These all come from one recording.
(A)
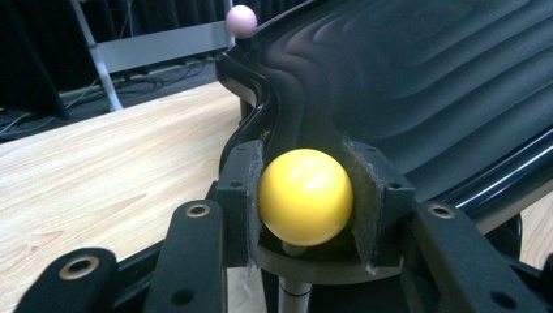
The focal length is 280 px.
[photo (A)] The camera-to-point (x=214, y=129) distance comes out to 37 cm.
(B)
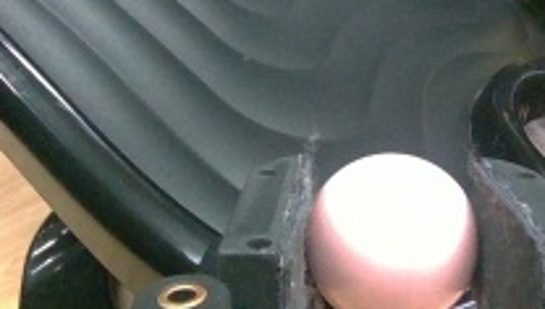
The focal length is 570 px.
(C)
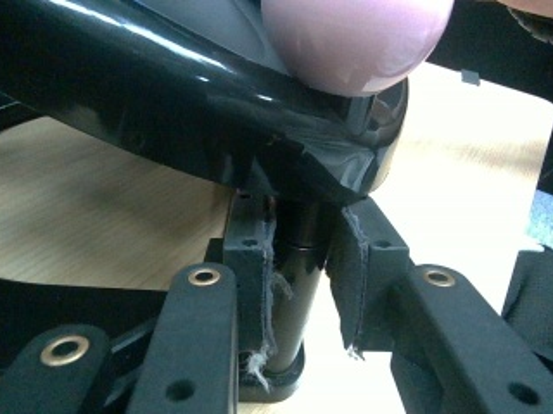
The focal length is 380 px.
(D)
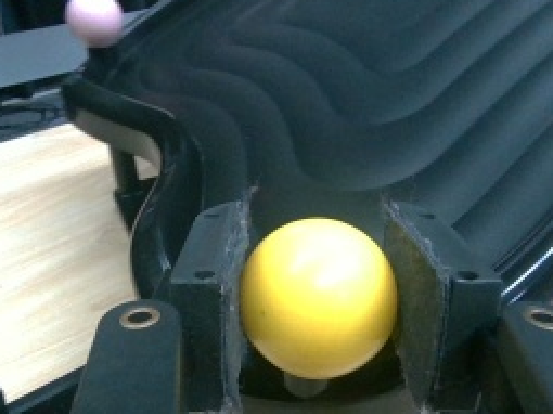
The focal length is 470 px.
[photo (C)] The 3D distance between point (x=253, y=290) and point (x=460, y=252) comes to 18 cm.
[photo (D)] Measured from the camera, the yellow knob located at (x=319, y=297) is 7 cm away.
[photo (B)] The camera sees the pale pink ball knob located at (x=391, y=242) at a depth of 9 cm.
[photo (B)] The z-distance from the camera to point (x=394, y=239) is 9 cm.
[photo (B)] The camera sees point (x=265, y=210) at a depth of 9 cm.
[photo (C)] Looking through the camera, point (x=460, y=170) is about 29 cm away.
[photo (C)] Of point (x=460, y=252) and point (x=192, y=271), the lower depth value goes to point (x=192, y=271).
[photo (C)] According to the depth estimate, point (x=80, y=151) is 24 cm from the camera.
